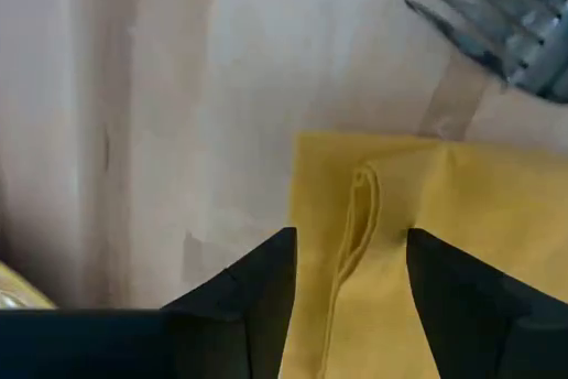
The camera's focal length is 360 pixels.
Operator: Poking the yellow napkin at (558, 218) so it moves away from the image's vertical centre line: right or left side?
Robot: Left.
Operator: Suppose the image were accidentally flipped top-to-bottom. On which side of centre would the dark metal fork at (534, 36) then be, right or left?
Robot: Right.
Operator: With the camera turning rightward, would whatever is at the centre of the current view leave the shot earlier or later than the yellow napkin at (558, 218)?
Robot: Earlier.
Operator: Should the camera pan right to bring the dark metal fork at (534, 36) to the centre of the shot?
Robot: Yes.
